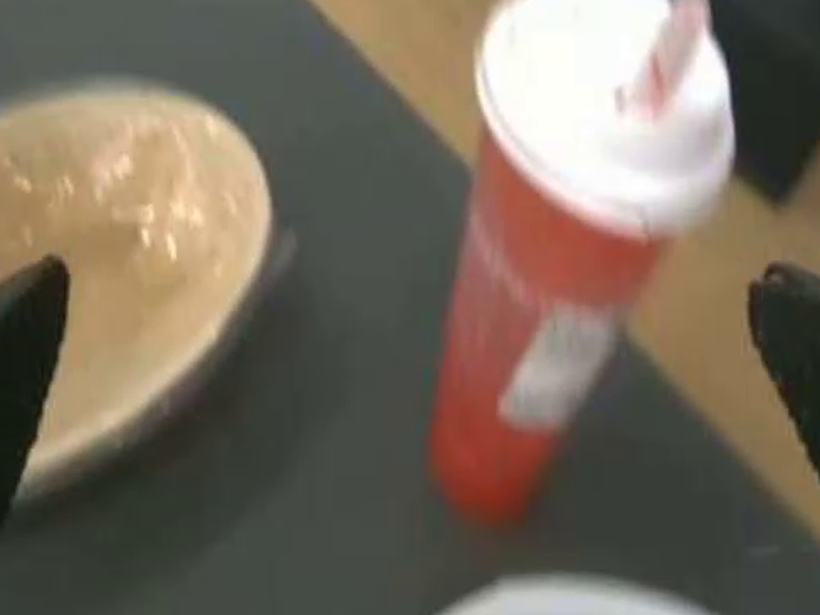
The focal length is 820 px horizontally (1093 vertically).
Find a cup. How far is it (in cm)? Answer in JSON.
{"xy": [565, 256], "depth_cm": 27.0}
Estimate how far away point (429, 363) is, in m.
0.438
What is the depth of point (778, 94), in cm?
51.6
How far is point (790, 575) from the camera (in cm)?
40.1
